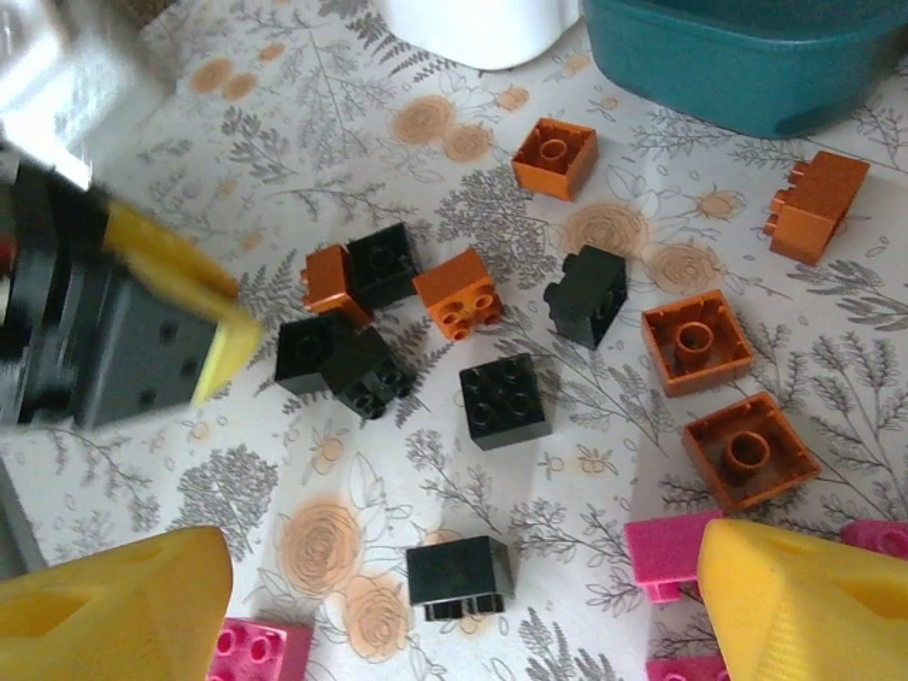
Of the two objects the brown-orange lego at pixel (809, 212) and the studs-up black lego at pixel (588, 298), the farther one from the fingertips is the brown-orange lego.
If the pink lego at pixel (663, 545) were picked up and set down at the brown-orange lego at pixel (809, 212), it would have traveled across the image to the right.
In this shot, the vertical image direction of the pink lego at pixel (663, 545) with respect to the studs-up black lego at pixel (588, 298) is down.
